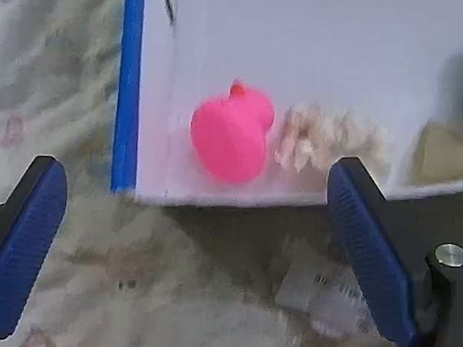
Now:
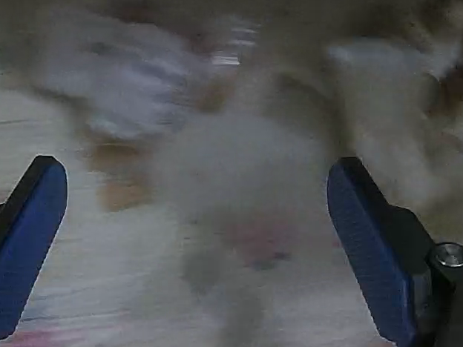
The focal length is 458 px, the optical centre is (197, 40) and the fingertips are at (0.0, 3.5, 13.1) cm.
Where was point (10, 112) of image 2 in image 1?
[248, 318]
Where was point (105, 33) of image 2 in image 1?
[328, 271]
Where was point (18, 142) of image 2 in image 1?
[252, 338]
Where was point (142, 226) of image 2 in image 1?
out of view
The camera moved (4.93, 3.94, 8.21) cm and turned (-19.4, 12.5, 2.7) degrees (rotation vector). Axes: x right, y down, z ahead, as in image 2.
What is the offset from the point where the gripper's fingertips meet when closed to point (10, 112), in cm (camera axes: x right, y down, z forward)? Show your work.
Same point in image 1: (248, 318)
Lens distortion: too large to triangulate
Depth by eye ≈ 15.3 cm
Right of the camera ≈ -6.7 cm
Down from the camera ≈ 2.6 cm
From the fingertips = (right, down, depth) − fingertips = (-6.7, 2.6, 15.3) − (0.0, 3.5, 13.1) = (-6.7, -0.9, 2.2) cm
If I closed now, would that point be between the fingertips? no
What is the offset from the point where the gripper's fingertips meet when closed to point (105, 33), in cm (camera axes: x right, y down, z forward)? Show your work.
Same point in image 1: (328, 271)
Lens distortion: too large to triangulate
Depth by eye ≈ 15.3 cm
Right of the camera = (x − centre x) × depth ÷ focal length = (105 − 197) × 15.3 ÷ 458 = -3.1 cm
Down from the camera = (y − centre y) × depth ÷ focal length = (33 − 40) × 15.3 ÷ 458 = -0.2 cm
From the fingertips = (right, down, depth) − fingertips = (-3.1, -0.2, 15.3) − (0.0, 3.5, 13.1) = (-3.1, -3.7, 2.2) cm
If I closed now, would that point be between the fingertips? no
